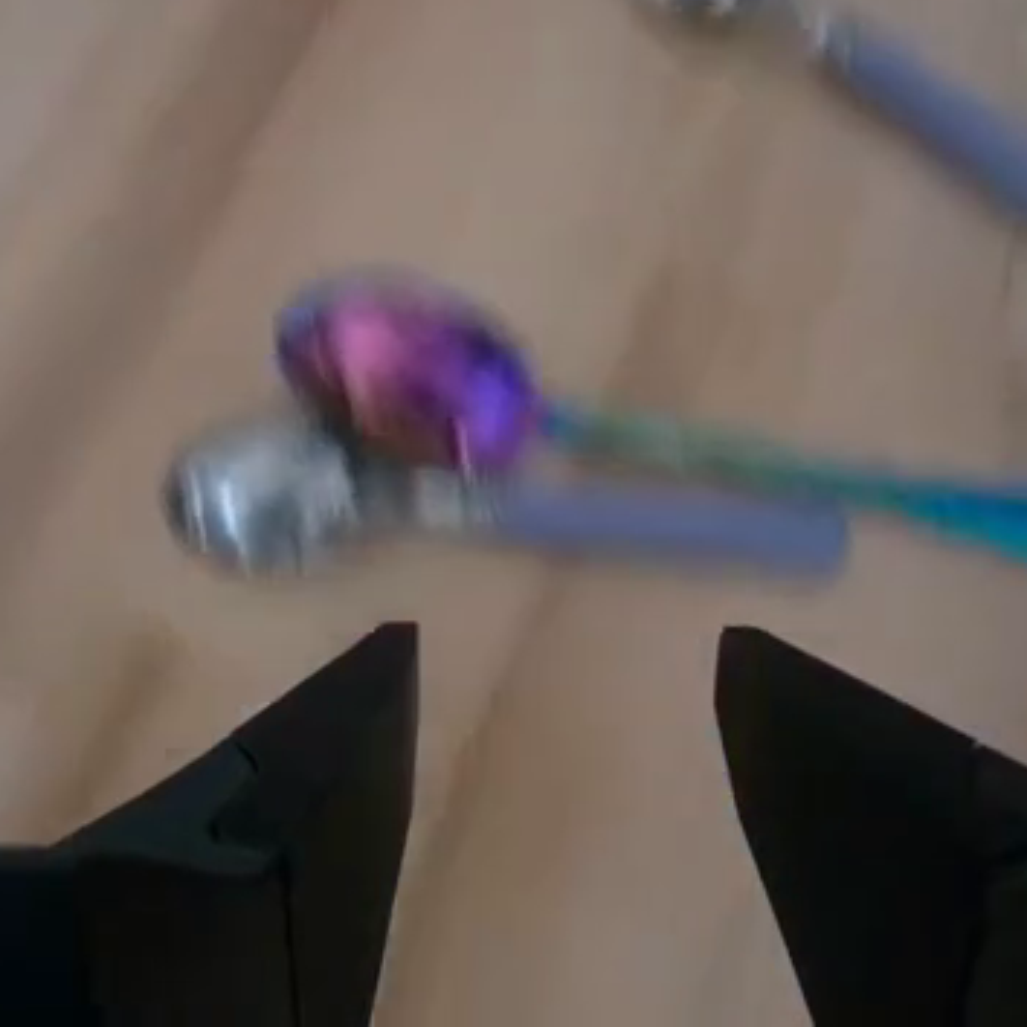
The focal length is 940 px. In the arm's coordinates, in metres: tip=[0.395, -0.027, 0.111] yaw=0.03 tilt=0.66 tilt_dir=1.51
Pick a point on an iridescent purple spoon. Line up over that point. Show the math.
Iridescent purple spoon: at (404, 364)
Going straight down, the gripper lands at: (507, 746)
Error right in the image ≈ -0.026 m
Error up in the image ≈ 0.082 m
Image right, in the arm's axes = (cos(yaw), sin(yaw)) = (cos(0.03), sin(0.03)) = (1.000, 0.030)
Image up, in the arm's axes = (-sin(yaw), cos(yaw)) = (-0.030, 1.000)
Move = error right * image right + error up * image up = -0.026 * (1.000, 0.030) + 0.082 * (-0.030, 1.000) = (-0.028, 0.081) m
Goal = tip + move = (0.395, -0.027) + (-0.028, 0.081) = (0.367, 0.054) m
Length of the move = sqrt((-0.028)^2 + 0.081^2) = 0.086 m
Lined up already (within 0.02 m)? 0.086 >= 0.02, so no
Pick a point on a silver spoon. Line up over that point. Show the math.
Silver spoon: at (274, 494)
Going straight down, the gripper lands at: (507, 746)
Error right in the image ≈ -0.056 m
Error up in the image ≈ 0.058 m
Image right, in the arm's axes = (cos(yaw), sin(yaw)) = (cos(0.03), sin(0.03)) = (1.000, 0.030)
Image up, in the arm's axes = (-sin(yaw), cos(yaw)) = (-0.030, 1.000)
Move = error right * image right + error up * image up = -0.056 * (1.000, 0.030) + 0.058 * (-0.030, 1.000) = (-0.058, 0.056) m
Goal = tip + move = (0.395, -0.027) + (-0.058, 0.056) = (0.337, 0.029) m
Length of the move = sqrt((-0.058)^2 + 0.056^2) = 0.081 m
Lined up already (within 0.02 m)? 0.081 >= 0.02, so no
